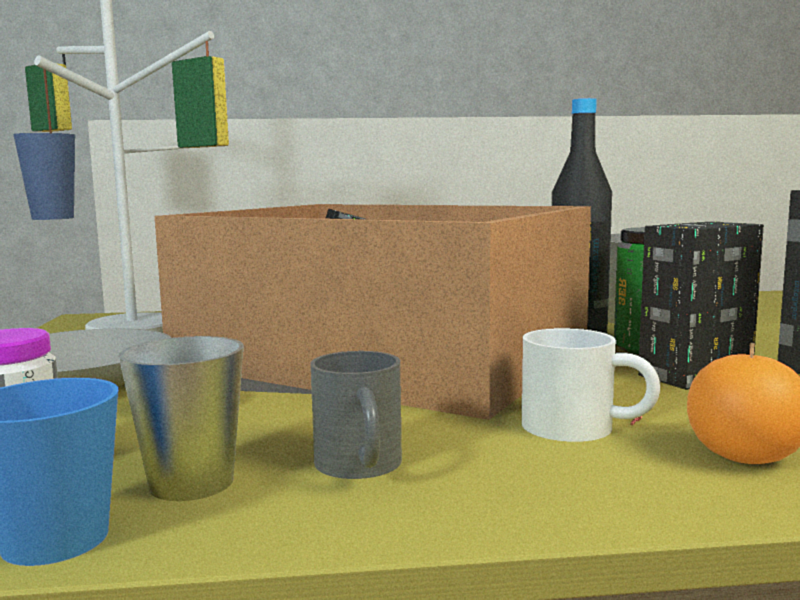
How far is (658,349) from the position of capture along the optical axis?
0.724 metres

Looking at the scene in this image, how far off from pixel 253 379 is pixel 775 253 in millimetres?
1232

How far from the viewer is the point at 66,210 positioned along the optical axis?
92.7cm

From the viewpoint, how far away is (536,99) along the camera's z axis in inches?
132.91

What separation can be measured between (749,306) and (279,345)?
1.571ft

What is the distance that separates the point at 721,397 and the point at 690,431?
0.319 feet

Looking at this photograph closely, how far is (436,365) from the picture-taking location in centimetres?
63.9

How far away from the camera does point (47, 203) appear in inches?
35.85

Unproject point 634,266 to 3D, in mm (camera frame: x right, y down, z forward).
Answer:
(269, -38, 821)

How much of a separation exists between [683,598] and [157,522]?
1448 millimetres

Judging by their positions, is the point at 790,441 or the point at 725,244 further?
the point at 725,244

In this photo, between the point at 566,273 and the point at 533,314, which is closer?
the point at 533,314

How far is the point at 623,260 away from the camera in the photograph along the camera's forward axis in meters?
0.835

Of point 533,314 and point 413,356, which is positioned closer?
point 413,356

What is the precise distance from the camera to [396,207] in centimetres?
96.7

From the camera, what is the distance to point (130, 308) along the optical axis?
100.7cm

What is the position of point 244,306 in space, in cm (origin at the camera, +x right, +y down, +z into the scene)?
(-16.2, 0.7, 74.5)
